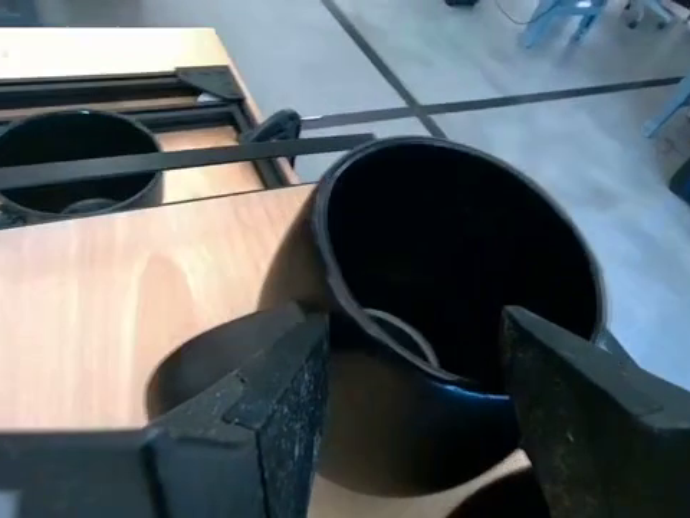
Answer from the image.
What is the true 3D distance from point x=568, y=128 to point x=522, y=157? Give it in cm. 44.1
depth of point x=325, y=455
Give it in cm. 13.7
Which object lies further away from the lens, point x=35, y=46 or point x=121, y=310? point x=35, y=46
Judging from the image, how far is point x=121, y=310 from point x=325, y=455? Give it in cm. 11.3
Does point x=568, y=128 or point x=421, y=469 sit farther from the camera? point x=568, y=128
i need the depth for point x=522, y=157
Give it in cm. 198.1
